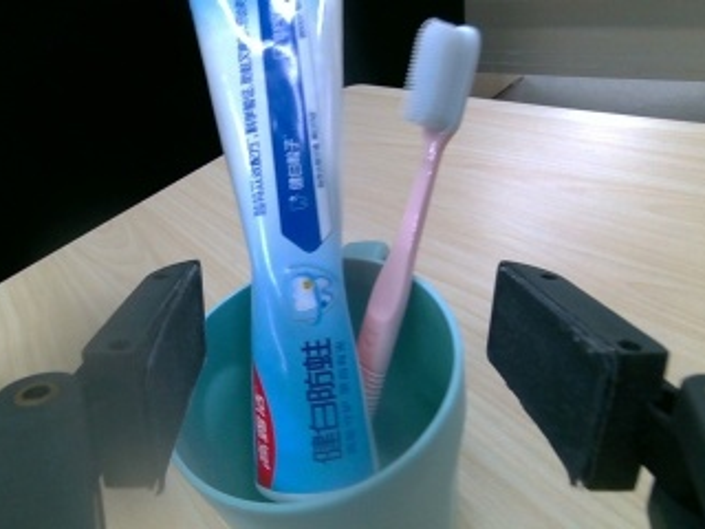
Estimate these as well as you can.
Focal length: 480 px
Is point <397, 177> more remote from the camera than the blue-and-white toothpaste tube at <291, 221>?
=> yes
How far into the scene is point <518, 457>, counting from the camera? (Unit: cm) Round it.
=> 20 cm
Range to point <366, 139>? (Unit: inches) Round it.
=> 18 in
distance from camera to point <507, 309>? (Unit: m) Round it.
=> 0.10 m
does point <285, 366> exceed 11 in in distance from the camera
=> no
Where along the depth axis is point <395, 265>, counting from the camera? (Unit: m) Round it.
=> 0.14 m
